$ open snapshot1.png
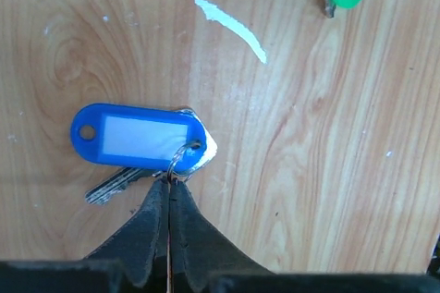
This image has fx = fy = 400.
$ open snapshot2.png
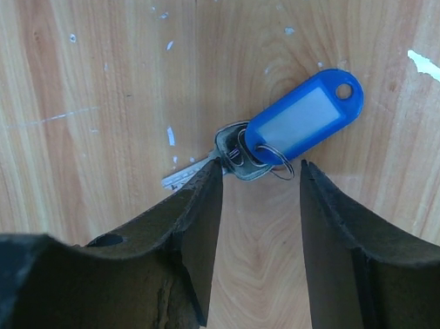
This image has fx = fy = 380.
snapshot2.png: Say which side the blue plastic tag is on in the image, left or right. Right
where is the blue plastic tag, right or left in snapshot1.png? Left
